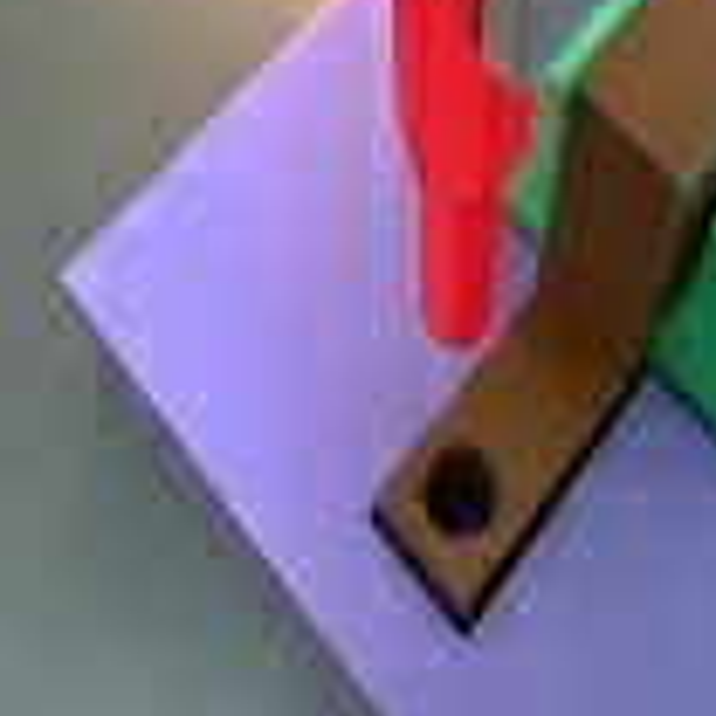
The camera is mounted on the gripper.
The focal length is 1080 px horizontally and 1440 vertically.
The spot at pixel [292, 3] sits deeper in the scene than the spot at pixel [430, 547], by 13.4 centimetres.
The spot at pixel [209, 457] sits deeper in the scene than the spot at pixel [678, 230], by 5.5 centimetres.
Subtracting the depth of the spot at pixel [567, 230] from that of the spot at pixel [161, 285] gives 4.3 centimetres.
Looking through the camera, the spot at pixel [382, 402] is about 28.7 centimetres away.
